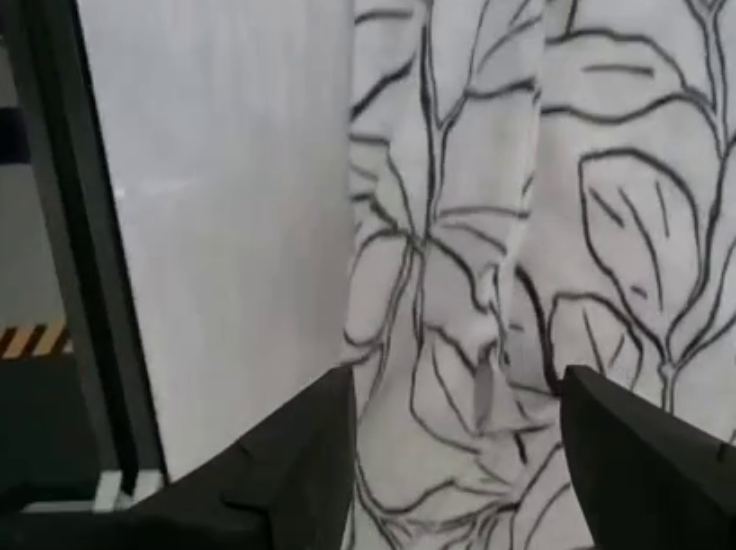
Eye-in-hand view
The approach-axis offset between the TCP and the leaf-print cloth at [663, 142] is 0.04 m.
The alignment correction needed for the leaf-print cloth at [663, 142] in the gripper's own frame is 0.05 m to the right and 0.04 m up.
